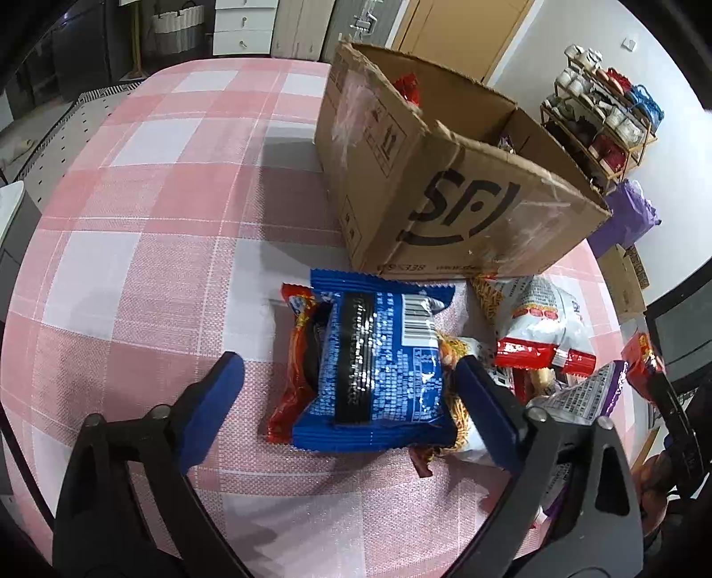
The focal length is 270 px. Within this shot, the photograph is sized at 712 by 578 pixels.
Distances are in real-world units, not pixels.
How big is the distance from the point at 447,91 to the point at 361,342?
10.64 inches

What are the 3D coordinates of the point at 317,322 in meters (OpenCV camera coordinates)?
(-0.016, 0.023, 0.148)

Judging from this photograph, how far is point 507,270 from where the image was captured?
0.716ft

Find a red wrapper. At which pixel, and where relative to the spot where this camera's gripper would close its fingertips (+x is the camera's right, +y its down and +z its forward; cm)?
(296, 351), offset (-2.6, 0.3, 1.0)

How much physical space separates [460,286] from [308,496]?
0.204 m

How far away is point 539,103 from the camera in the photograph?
4.793 ft

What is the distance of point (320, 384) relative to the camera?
4.44 inches

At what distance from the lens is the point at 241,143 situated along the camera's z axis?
24.3cm

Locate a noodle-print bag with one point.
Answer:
(459, 427)

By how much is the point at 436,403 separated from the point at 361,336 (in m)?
0.047

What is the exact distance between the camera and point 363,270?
18.2 cm

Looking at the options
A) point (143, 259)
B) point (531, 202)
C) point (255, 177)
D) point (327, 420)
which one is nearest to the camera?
point (327, 420)

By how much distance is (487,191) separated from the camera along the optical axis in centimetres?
12.1

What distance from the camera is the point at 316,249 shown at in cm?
20.7

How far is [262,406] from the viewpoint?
146 millimetres

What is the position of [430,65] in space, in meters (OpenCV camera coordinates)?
(0.082, -0.211, 0.197)

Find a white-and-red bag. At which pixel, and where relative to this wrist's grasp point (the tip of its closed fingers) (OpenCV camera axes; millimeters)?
(541, 329), offset (125, -4, 10)

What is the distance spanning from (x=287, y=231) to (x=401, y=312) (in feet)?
0.398

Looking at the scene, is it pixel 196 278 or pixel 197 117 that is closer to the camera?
pixel 196 278

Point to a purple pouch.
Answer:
(588, 396)

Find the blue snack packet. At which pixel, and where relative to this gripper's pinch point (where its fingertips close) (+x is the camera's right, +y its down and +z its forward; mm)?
[378, 365], offset (14, 2, -17)

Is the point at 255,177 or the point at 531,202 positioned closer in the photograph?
the point at 531,202
